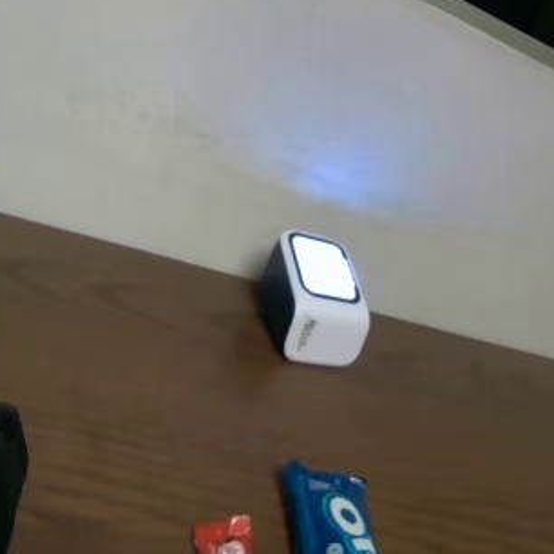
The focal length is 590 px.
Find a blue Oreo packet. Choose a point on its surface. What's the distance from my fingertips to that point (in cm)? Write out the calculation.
Where the fingertips would meet: pixel (295, 437), depth ≈ 9.5 cm
Blue Oreo packet: pixel (323, 493), depth ≈ 37.9 cm
Forward = object depth - fingertip depth = 37.9 - 9.5 = 28.4 cm
Right of the fingertips ≈ 1.5 cm
Down from the fingertips ≈ 13.7 cm
Distance = sqrt(forward^2 + right^2 + down^2) = sqrt(28.4^2 + 1.5^2 + 13.7^2) = 31.6 cm
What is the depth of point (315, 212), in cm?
65.8
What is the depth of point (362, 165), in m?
0.648
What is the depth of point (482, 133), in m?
0.669
